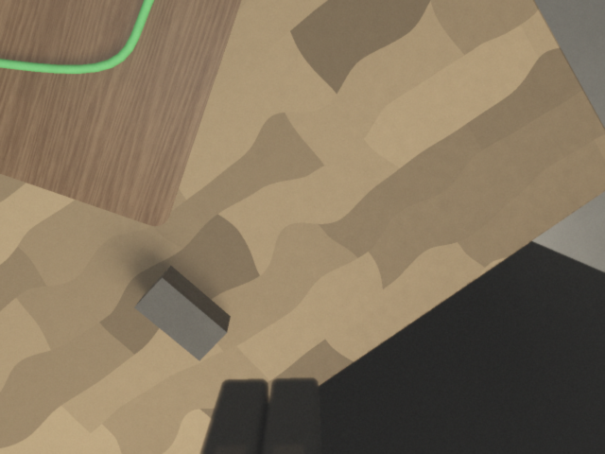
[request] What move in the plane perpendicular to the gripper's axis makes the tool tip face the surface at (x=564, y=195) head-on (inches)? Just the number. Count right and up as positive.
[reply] [8.0, 0.2]
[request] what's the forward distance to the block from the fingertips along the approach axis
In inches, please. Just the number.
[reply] 8.7
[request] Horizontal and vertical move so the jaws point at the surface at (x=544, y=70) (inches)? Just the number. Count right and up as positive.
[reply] [7.1, 3.8]
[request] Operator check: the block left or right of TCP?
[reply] left
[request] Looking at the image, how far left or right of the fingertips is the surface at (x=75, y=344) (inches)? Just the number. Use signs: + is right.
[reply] -6.6
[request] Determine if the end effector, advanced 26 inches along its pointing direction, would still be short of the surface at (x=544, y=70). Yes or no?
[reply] no
